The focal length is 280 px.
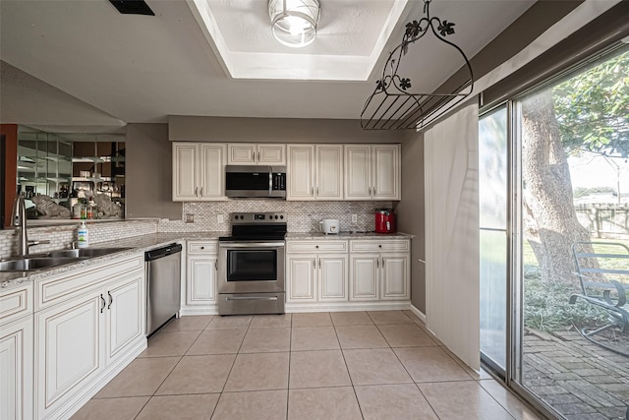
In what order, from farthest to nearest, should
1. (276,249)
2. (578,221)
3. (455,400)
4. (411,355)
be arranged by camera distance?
1. (276,249)
2. (411,355)
3. (455,400)
4. (578,221)

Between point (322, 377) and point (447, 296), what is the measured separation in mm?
1256

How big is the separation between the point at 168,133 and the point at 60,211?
1485mm

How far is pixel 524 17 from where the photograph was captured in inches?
64.8

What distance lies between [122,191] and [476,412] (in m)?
4.42

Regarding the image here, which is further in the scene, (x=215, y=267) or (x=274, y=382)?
(x=215, y=267)

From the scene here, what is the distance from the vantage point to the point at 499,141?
2055 mm

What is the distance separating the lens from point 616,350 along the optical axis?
1335 millimetres

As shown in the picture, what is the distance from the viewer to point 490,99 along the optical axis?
78.5 inches

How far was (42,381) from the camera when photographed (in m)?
1.47

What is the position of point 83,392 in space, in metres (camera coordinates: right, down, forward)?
(-1.48, 1.17, 1.77)

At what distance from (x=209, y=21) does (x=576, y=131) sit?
2.28m

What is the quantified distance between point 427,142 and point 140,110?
10.7 feet

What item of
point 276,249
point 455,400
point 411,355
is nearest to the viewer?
point 455,400

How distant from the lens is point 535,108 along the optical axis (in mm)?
1762

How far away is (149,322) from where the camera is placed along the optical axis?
2.58 meters

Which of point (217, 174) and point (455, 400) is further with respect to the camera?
point (217, 174)

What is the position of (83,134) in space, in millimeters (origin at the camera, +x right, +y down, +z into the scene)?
(-3040, -994, 3633)

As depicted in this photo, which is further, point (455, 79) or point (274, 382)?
point (455, 79)

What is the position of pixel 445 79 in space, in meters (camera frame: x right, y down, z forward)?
(1.19, -1.19, 2.51)

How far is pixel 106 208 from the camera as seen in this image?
11.7 feet

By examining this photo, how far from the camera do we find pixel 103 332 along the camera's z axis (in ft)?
6.39

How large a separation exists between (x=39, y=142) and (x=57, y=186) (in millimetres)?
522
